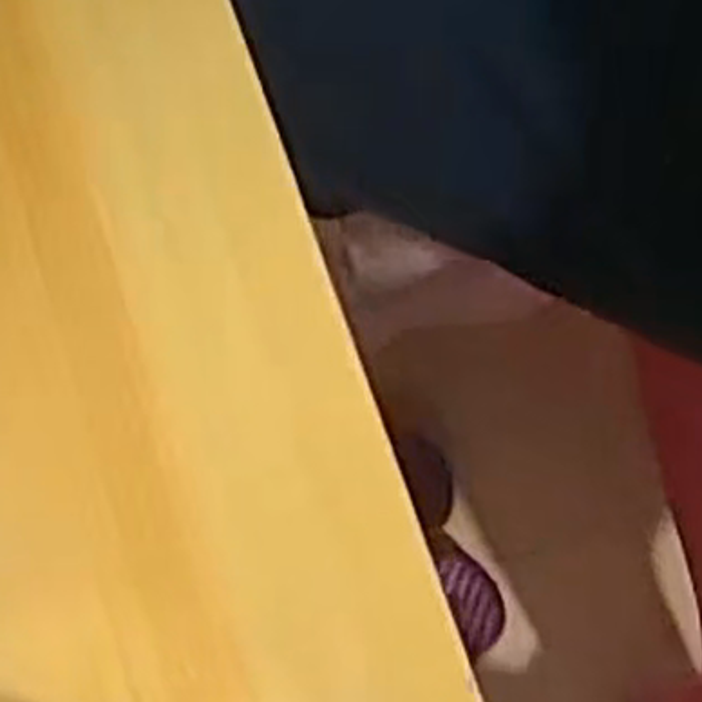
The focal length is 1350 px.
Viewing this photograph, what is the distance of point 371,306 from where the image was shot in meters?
0.72

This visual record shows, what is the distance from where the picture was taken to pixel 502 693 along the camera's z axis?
0.80 meters

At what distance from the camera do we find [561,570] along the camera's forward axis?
2.652 ft

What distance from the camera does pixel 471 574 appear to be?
2.444 ft

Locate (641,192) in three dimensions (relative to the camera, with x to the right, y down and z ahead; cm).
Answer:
(8.9, -4.9, 42.0)

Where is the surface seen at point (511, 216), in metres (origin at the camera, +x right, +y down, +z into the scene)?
(0.050, -0.043, 0.429)

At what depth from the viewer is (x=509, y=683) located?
0.80m

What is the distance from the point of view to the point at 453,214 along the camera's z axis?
431mm

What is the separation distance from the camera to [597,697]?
2.575 feet

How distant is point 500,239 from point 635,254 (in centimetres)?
4.2

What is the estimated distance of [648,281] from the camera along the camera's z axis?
16.94 inches

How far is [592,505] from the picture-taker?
31.73 inches

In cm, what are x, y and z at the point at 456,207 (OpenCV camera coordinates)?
(3.3, -4.6, 43.0)

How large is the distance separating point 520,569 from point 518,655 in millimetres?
63
